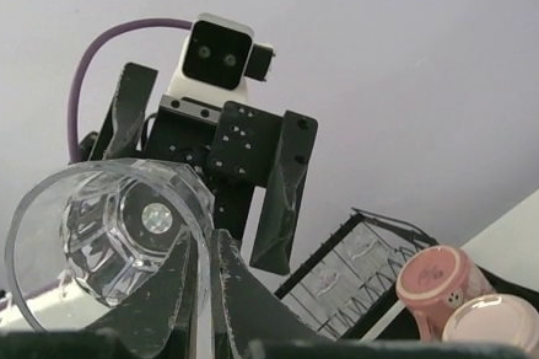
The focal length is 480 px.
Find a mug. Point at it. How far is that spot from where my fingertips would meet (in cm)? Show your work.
Where the fingertips would meet: at (206, 239), depth ≈ 14.9 cm
Mug: at (441, 277), depth ≈ 50.4 cm
Forward = object depth - fingertip depth = 50.4 - 14.9 = 35.5 cm
Right of the fingertips ≈ 23.9 cm
Down from the fingertips ≈ 8.9 cm
Straight-line distance = sqrt(forward^2 + right^2 + down^2) = sqrt(35.5^2 + 23.9^2 + 8.9^2) = 43.7 cm
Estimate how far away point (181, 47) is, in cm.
70.2
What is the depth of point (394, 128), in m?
0.75
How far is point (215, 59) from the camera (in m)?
0.32
